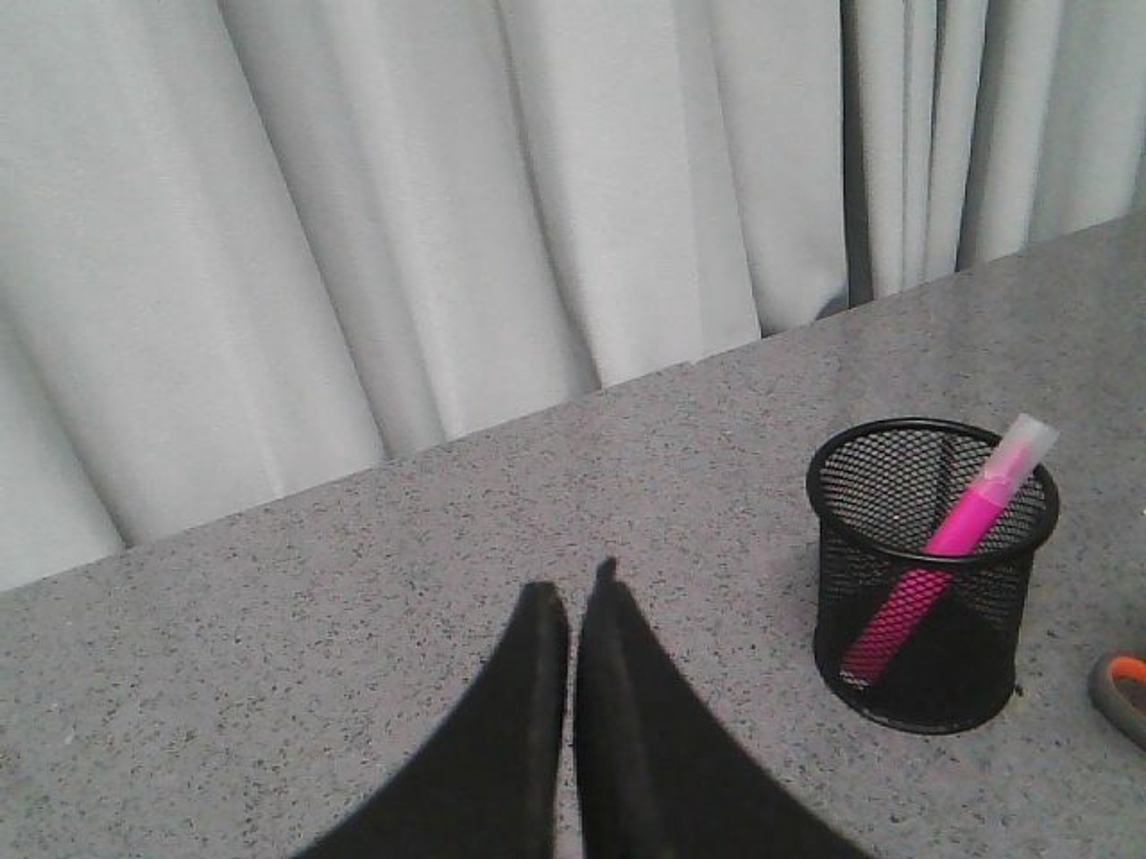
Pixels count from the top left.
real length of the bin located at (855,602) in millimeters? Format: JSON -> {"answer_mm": 126}
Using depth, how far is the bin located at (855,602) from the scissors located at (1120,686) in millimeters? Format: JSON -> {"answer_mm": 116}
